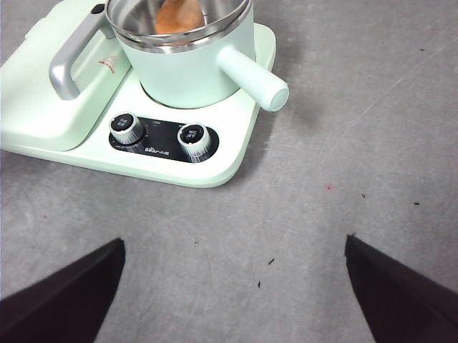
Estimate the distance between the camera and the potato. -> 352 millimeters.
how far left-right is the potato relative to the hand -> Left by 61 millimeters.
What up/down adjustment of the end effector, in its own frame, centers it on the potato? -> Up by 101 millimeters.
